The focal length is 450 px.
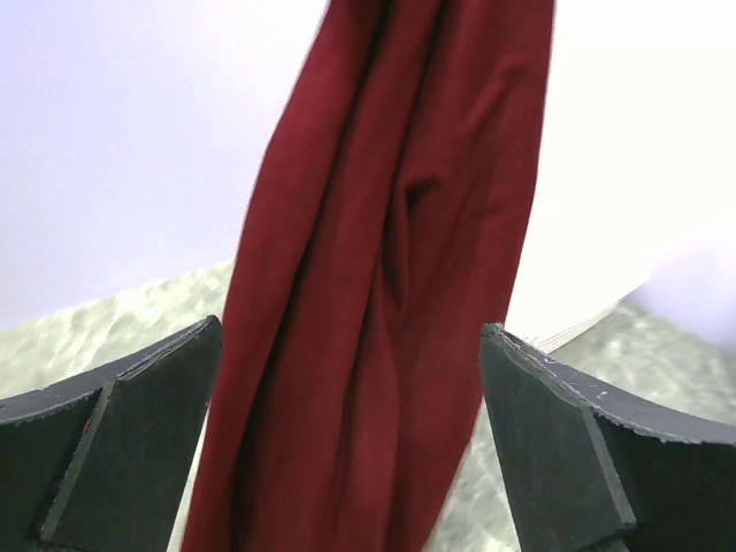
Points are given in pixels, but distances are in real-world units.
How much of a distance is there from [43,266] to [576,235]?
863mm

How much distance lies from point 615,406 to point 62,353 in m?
0.649

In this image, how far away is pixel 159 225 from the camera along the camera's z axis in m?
0.665

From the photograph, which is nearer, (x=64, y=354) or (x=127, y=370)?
(x=127, y=370)

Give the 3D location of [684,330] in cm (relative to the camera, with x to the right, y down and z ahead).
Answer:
(51.5, 8.4, 72.0)

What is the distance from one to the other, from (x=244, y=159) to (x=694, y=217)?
70.6cm

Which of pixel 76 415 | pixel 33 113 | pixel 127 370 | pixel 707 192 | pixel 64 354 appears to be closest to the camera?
pixel 76 415

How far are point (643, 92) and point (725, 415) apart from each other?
484mm

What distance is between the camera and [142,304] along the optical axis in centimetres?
65.4

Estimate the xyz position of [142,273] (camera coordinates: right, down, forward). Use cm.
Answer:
(-34.2, -0.9, 68.2)

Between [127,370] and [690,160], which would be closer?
[127,370]

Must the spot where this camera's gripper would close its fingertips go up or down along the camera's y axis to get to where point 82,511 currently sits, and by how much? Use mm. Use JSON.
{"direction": "down", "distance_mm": 23}

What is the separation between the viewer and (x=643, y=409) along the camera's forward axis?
79mm

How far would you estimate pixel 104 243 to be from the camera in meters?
0.625

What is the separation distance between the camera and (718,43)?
0.612 m

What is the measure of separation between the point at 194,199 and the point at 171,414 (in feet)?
2.062

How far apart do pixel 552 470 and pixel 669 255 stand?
794mm

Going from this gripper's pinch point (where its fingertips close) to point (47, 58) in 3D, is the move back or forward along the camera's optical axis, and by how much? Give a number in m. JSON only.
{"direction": "forward", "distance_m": 0.344}

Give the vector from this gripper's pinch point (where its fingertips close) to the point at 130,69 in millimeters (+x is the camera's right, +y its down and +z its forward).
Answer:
(-284, -275, 399)

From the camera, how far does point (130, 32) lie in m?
0.530

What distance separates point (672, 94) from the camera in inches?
26.32

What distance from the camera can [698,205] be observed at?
0.683m

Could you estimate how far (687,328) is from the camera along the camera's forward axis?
2.384ft

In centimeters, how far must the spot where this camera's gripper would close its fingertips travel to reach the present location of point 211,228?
63.1

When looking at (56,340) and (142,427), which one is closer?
(142,427)

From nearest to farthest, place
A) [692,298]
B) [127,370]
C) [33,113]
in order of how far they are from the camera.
[127,370] → [33,113] → [692,298]

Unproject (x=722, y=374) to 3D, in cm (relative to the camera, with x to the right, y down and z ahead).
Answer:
(51.4, 13.8, 64.2)
